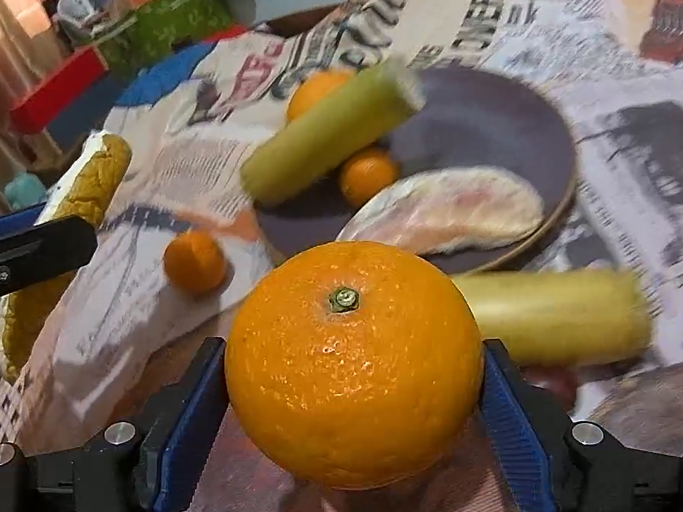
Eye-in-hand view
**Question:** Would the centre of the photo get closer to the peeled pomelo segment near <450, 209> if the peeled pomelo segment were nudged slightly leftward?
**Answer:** yes

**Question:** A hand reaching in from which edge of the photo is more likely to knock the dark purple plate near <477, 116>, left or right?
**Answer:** right

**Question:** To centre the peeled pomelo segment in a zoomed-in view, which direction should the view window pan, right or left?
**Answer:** right

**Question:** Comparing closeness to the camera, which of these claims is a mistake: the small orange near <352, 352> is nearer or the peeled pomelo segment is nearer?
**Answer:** the peeled pomelo segment is nearer

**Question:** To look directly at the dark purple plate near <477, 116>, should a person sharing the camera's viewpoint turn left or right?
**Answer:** right

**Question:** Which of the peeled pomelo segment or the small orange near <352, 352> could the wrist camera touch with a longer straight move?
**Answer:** the peeled pomelo segment

